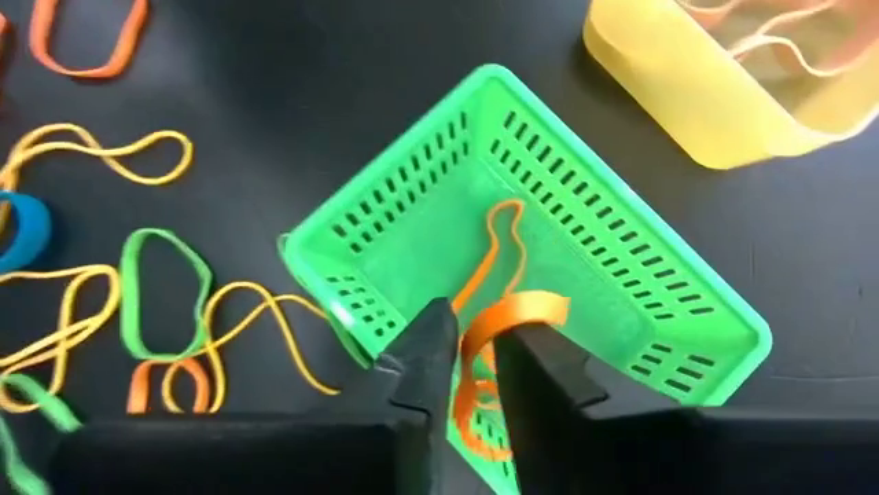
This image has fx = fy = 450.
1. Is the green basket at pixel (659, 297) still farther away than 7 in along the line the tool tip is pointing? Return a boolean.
False
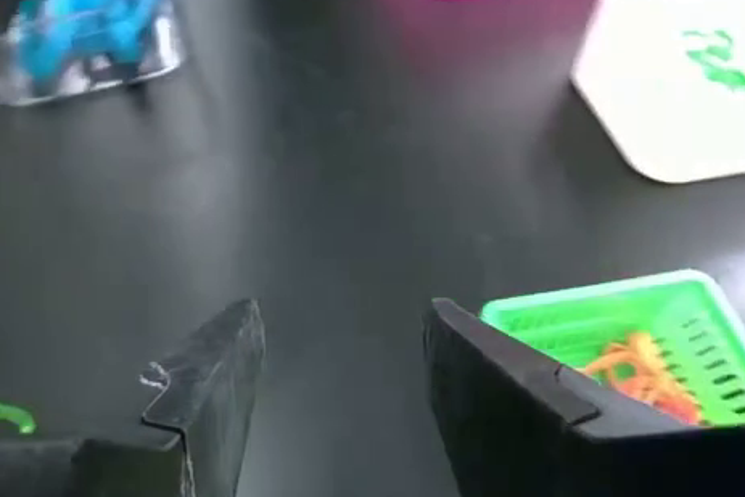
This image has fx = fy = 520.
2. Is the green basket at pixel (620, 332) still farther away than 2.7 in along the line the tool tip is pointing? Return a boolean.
True
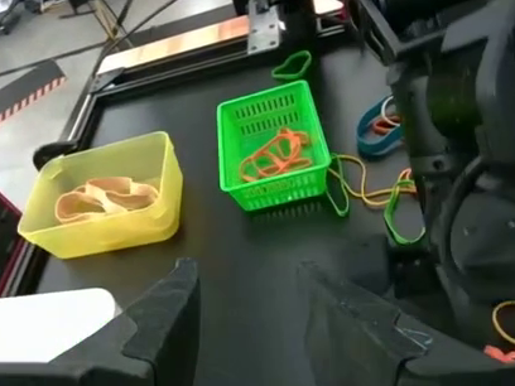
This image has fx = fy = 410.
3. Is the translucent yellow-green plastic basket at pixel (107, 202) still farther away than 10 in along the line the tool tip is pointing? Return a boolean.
True
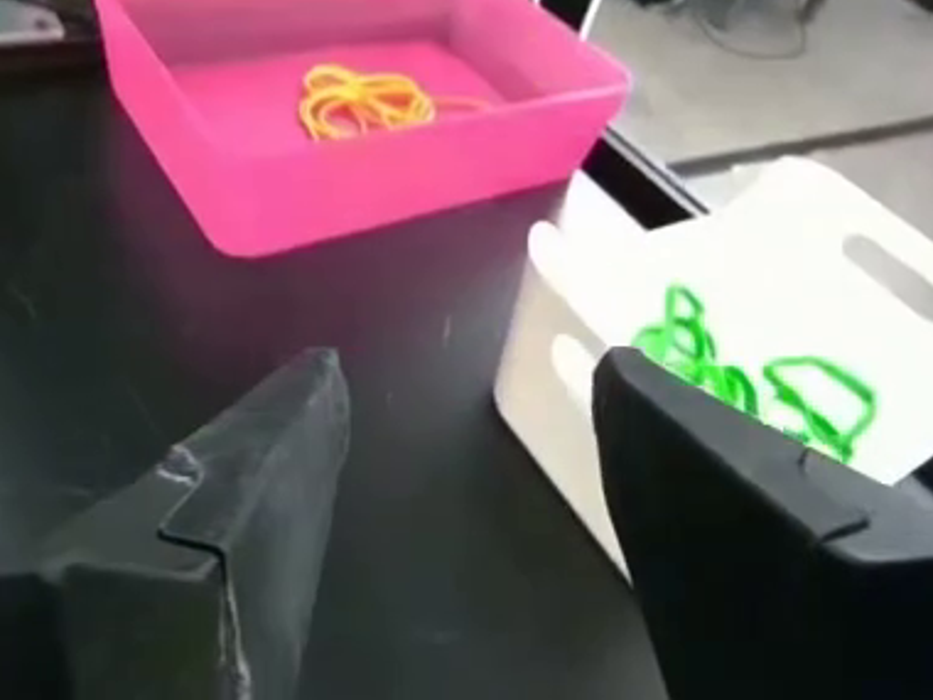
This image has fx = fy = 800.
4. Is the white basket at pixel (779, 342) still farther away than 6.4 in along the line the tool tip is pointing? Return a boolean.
True
